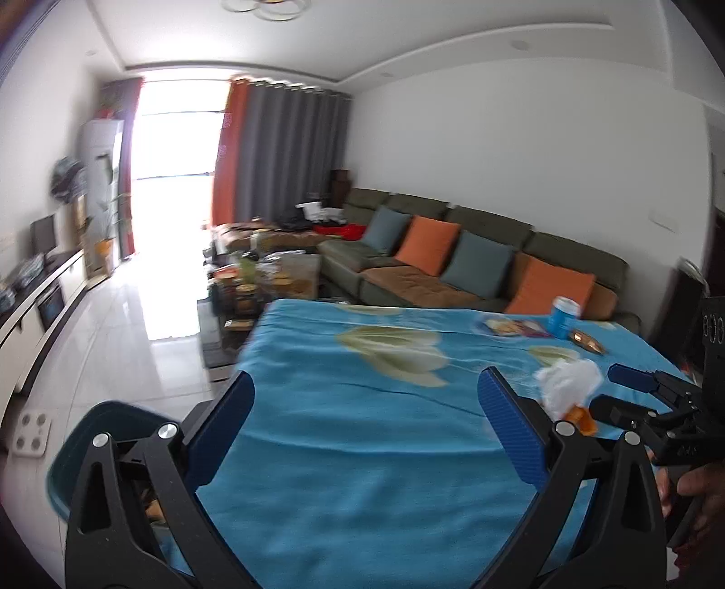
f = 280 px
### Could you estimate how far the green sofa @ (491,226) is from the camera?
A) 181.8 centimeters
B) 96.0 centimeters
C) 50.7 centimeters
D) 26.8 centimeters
A) 181.8 centimeters

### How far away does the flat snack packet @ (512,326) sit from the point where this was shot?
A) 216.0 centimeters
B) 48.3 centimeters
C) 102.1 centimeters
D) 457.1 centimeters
B) 48.3 centimeters

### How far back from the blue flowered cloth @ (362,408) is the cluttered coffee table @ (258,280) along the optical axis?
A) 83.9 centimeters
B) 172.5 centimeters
A) 83.9 centimeters

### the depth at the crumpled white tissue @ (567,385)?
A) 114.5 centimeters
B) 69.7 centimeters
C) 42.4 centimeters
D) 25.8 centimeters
D) 25.8 centimeters

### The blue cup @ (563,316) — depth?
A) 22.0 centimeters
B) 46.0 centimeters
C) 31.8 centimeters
B) 46.0 centimeters

